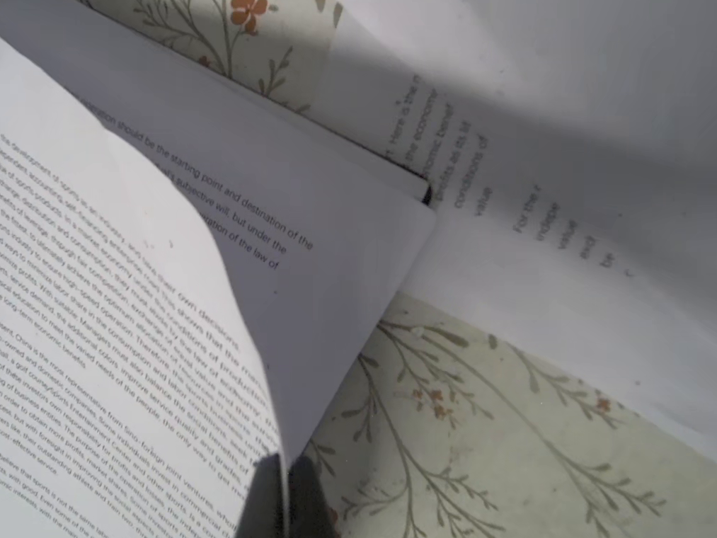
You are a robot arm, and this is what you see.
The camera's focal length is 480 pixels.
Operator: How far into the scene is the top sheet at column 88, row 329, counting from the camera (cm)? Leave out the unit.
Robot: 18.0
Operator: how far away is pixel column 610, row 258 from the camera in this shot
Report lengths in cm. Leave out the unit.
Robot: 15.3
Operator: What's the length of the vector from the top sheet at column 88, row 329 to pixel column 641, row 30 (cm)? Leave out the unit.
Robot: 20.7
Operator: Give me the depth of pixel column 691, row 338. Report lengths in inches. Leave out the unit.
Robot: 6.1
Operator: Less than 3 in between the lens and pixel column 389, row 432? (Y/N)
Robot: N
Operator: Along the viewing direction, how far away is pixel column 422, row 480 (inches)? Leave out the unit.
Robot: 7.2
